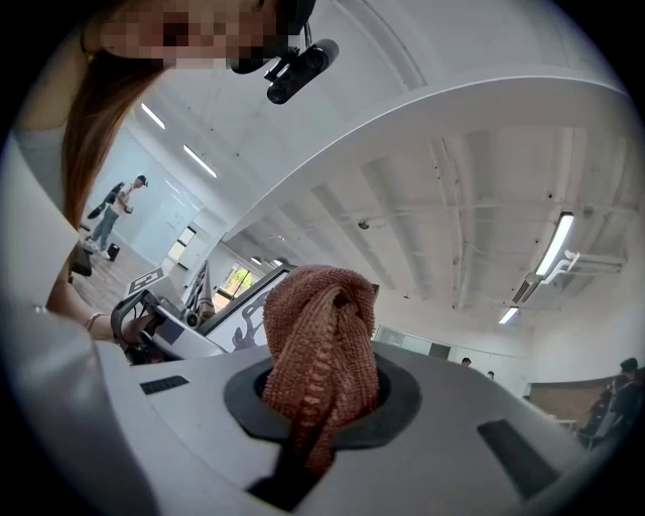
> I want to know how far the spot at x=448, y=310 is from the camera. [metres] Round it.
4.69
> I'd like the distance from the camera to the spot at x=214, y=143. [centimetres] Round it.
345
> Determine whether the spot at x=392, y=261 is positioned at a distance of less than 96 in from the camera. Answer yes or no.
No.
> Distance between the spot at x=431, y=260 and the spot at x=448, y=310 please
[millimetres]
2972
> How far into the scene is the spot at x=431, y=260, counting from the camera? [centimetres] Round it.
344
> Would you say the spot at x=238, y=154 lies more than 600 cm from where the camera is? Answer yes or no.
No.
